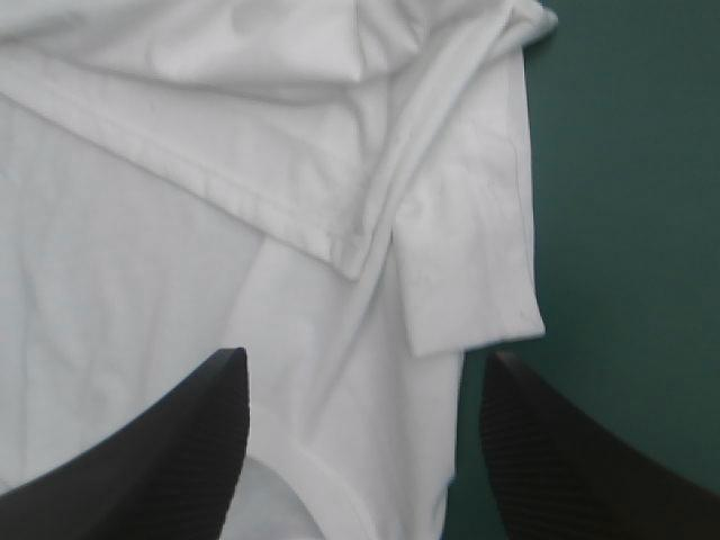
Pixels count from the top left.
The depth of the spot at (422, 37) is 11 inches.
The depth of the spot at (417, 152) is 10 inches.
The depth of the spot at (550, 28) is 11 inches.
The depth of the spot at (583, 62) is 10 inches.
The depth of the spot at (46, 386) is 13 inches.
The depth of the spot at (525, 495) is 4 inches.
